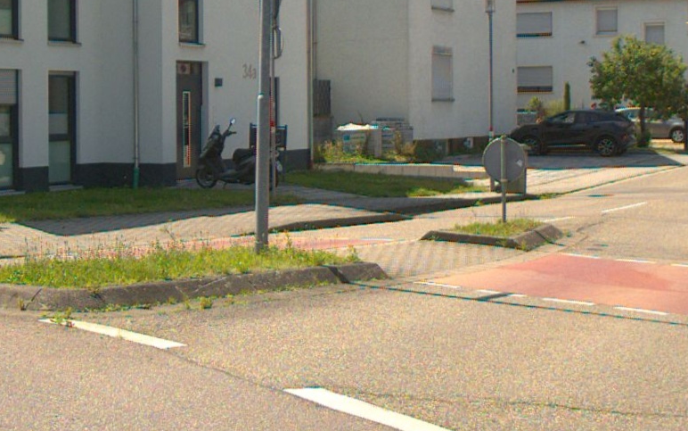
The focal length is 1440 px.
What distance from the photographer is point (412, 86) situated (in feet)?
148

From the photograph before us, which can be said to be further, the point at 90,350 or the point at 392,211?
the point at 392,211

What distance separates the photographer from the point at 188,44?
29.9 meters

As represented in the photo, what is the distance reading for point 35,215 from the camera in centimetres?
2179

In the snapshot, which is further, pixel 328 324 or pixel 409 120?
pixel 409 120

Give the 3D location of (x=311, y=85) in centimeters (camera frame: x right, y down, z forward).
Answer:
(-88, -329, 3834)

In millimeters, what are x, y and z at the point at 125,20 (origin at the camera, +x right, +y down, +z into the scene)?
(-4517, -3818, 29415)

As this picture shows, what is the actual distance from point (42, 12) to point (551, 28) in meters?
52.7

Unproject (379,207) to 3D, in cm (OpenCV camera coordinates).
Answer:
(64, -14, 2707)

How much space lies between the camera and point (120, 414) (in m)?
7.38

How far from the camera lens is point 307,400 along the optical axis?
802 centimetres

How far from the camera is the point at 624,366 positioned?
9886 millimetres

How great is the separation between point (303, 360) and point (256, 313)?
2176 millimetres

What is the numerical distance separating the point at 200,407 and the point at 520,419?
1682 mm

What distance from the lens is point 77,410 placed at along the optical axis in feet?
24.6

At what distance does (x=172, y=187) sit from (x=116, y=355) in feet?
64.8

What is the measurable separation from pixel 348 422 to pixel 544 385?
1.82m

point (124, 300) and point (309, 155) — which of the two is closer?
point (124, 300)

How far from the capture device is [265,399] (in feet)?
26.4

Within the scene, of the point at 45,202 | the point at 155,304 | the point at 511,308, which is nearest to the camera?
the point at 155,304

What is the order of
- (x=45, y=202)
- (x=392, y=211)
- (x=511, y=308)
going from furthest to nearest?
(x=392, y=211)
(x=45, y=202)
(x=511, y=308)

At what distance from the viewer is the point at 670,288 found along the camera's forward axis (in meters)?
15.1

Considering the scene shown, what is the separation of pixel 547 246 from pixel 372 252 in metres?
2.98
